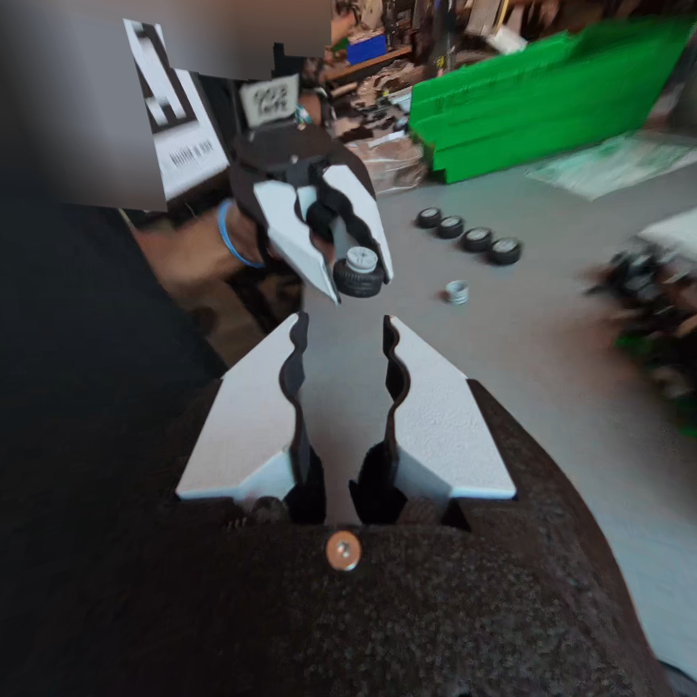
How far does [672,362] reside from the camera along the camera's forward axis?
0.158 metres

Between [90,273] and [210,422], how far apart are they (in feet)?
0.664

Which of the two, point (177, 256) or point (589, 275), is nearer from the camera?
point (589, 275)

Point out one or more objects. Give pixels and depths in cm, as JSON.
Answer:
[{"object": "green bin", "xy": [547, 98], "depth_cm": 36.6}]

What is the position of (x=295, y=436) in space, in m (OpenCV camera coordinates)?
(-0.014, 0.022, 0.075)

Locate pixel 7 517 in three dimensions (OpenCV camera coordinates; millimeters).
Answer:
(-149, 74, 128)

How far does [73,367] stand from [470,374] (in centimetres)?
25.7

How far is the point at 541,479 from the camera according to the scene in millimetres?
64

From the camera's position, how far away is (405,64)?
4.057 feet

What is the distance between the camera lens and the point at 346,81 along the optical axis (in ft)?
7.143

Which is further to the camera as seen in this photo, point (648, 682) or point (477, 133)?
point (477, 133)

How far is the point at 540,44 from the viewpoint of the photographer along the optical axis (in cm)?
47.8

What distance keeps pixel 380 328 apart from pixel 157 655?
0.250 metres

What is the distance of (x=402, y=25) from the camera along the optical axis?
7.234 ft

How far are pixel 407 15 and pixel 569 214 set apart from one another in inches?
118.70

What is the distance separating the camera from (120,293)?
0.220 m

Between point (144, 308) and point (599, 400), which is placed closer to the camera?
point (599, 400)

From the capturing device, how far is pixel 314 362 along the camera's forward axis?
10.59 inches
